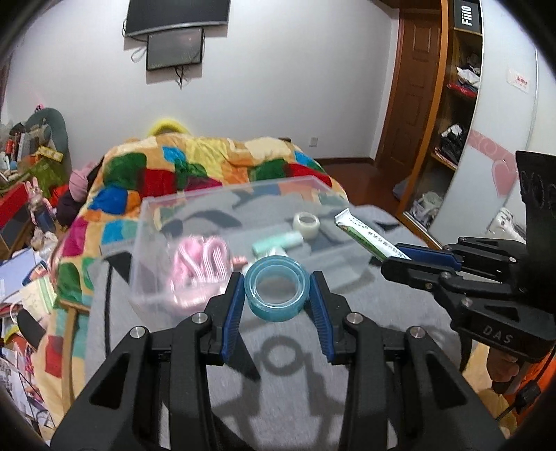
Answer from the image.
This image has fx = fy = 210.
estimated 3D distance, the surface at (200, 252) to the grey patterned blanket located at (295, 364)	16.2 centimetres
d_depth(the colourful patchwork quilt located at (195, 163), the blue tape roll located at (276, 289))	62.0 centimetres
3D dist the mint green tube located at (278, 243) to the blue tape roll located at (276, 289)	16.4 centimetres
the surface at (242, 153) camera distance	80.3 centimetres
